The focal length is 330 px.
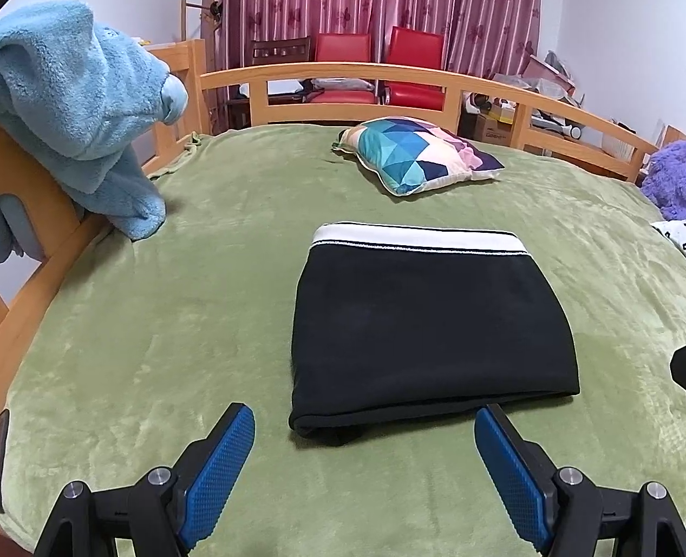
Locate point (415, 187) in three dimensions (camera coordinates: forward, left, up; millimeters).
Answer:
(669, -148, 193)

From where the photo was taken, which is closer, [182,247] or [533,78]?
[182,247]

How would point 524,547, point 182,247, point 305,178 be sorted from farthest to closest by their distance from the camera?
point 305,178 → point 182,247 → point 524,547

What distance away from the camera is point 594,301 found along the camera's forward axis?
46.1 cm

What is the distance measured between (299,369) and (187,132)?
3.473 feet

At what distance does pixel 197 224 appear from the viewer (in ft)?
1.988

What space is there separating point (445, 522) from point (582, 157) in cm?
143.6

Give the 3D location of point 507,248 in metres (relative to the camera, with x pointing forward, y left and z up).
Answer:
(0.438, -0.235, 0.049)

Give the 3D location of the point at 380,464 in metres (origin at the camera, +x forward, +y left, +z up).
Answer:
(0.270, -0.033, -0.169)

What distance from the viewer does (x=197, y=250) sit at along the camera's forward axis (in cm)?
53.9

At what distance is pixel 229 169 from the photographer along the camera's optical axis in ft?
2.723

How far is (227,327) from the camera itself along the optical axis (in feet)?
1.326

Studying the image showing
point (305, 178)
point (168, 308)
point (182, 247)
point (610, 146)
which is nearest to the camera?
point (168, 308)

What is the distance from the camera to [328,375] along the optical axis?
0.989 feet

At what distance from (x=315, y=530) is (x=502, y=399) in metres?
0.220

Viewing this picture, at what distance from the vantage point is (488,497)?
0.781 feet

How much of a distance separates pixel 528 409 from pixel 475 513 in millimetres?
139

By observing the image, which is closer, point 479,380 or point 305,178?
point 479,380

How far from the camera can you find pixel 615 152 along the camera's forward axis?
1.169 metres

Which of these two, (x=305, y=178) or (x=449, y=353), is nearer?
(x=449, y=353)

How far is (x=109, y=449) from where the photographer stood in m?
0.258

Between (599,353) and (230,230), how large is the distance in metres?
0.646

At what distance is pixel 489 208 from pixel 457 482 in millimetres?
603
